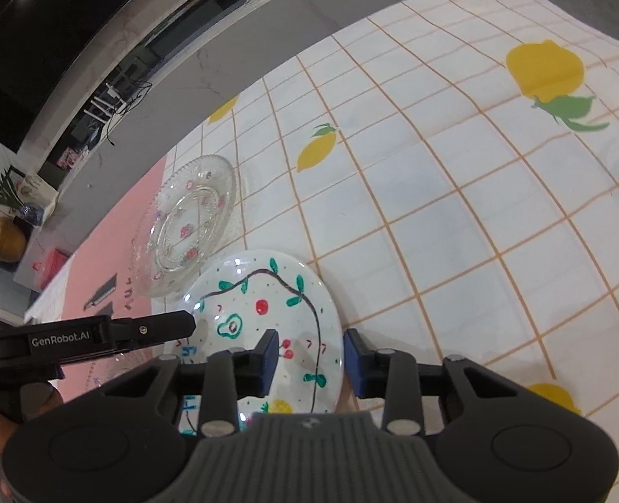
Is distance camera to the point at (175, 121) smaller than 180 cm? Answer yes or no.
Yes
If you stretched a string from the point at (360, 108) straight to the point at (175, 121), how long would it be? Give it in cm. A rough figure will do.
127 cm
Between the point at (484, 178) and the point at (360, 108), which is nearer the lens?
The point at (484, 178)
